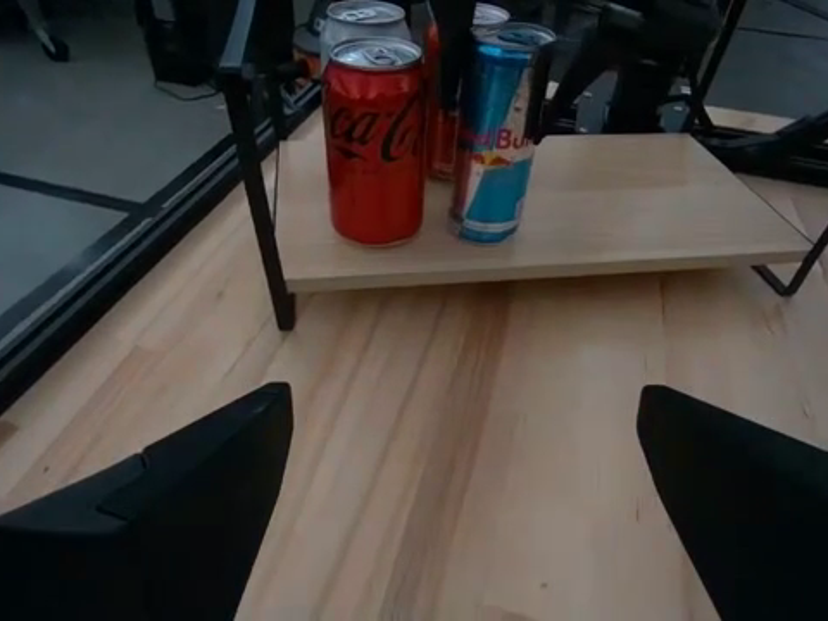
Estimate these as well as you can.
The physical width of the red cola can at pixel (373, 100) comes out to fifty-nine millimetres.
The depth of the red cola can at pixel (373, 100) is three hundred fourteen millimetres.
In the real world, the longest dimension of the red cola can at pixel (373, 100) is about one hundred twenty-six millimetres.
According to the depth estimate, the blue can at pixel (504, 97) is three hundred forty-three millimetres from the camera.
